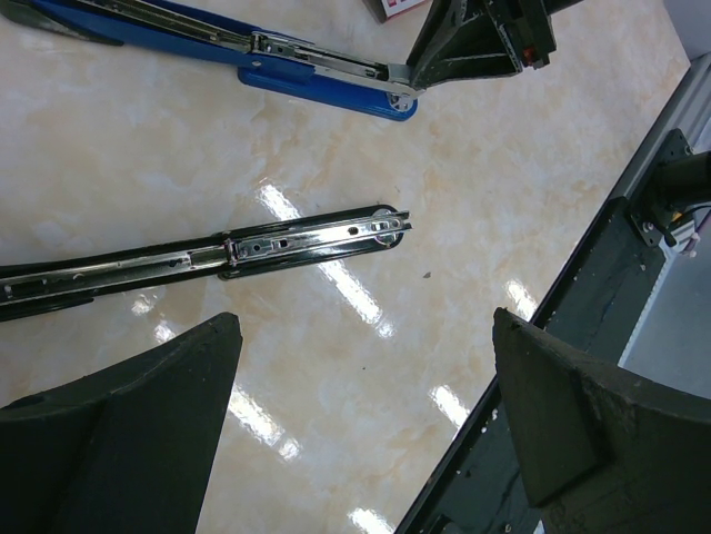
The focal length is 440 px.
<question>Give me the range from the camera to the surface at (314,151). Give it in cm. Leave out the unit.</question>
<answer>33.1</answer>
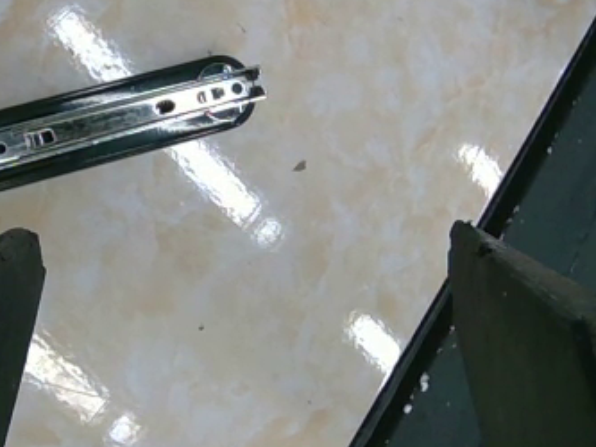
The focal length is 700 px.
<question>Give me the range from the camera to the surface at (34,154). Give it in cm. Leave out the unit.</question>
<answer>26.0</answer>
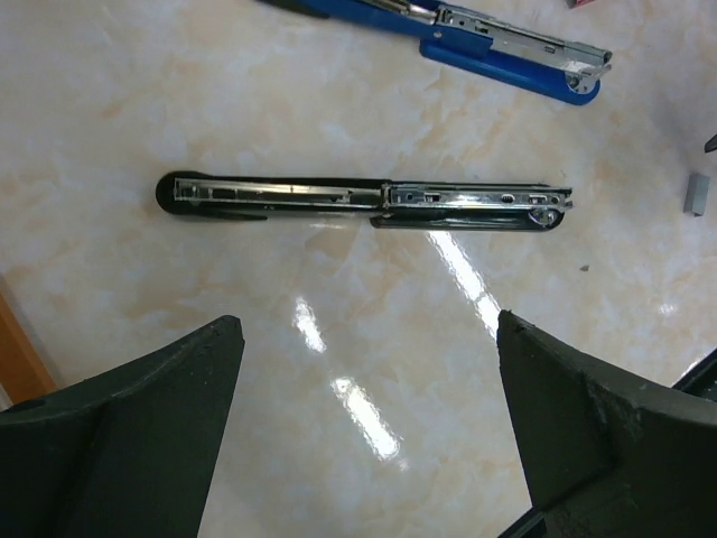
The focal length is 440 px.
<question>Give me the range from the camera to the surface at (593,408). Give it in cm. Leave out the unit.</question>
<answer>8.2</answer>
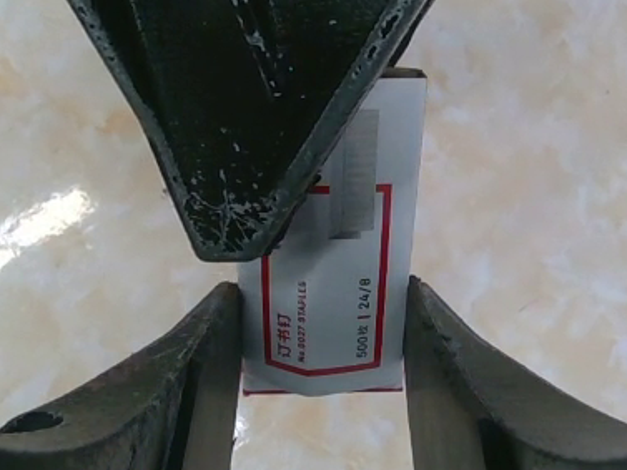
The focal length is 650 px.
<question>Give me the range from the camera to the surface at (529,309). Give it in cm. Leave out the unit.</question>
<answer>29.6</answer>
